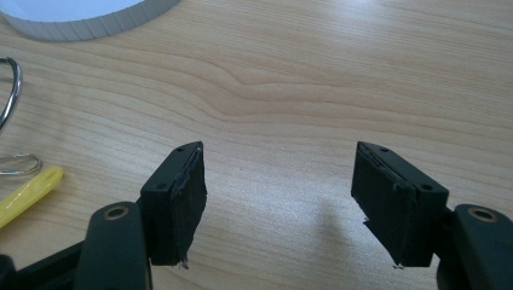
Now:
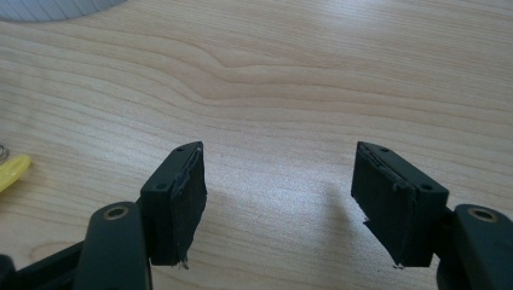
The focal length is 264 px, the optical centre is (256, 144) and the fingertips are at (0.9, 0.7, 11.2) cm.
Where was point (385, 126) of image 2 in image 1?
[395, 142]
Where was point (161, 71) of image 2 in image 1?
[182, 88]
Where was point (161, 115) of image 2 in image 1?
[183, 130]
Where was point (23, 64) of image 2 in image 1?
[54, 81]
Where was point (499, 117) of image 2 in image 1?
[506, 135]
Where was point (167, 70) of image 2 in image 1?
[188, 87]
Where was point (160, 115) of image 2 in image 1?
[181, 130]
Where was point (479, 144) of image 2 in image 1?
[488, 160]
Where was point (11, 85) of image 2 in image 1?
[43, 100]
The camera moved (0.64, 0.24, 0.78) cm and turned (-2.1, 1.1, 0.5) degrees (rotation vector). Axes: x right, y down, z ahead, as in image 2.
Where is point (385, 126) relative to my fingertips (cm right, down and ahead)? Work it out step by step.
Match in image 1: (395, 142)
Lens distortion: small
Corrected for the turn = (395, 142) rotated by (2.1, -1.1, -0.5) degrees = (389, 131)
Shift in y = 131 − 126 = 5 px, too small to triangulate
Estimated depth ≈ 13.5 cm
Right of the camera = (x − centre x) × depth ÷ focal length = (385 − 256) × 13.5 ÷ 264 = 6.6 cm
Down from the camera = (y − centre y) × depth ÷ focal length = (126 − 144) × 13.5 ÷ 264 = -0.9 cm
Offset = (right, down, depth) − fingertips = (6.6, -0.9, 13.5) − (0.9, 0.7, 11.2) = (5.7, -1.6, 2.3) cm
Between the fingers? no
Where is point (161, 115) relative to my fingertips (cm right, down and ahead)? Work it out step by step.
Match in image 1: (183, 130)
Lens distortion: small
Corrected for the turn = (183, 130) rotated by (2.1, -1.1, -0.5) degrees = (177, 121)
Shift in x = 177 − 161 = 16 px
Pixels from centre = 177 − 256 = -79 px
Depth = (focal length × move right − pixels from centre × move ahead) ÷ shift = (264 × 0.64 − (-79) × 0.78) ÷ 16 = (168.96 − (-61.62)) ÷ 16 = 230.58 ÷ 16 = 14.4 cm
Right of the camera = (x − centre x) × depth ÷ focal length = (161 − 256) × 14.4 ÷ 264 = -5.2 cm
Down from the camera = (y − centre y) × depth ÷ focal length = (115 − 144) × 14.4 ÷ 264 = -1.6 cm
Offset = (right, down, depth) − fingertips = (-5.2, -1.6, 14.4) − (0.9, 0.7, 11.2) = (-6.1, -2.3, 3.2) cm
Between the fingers? no
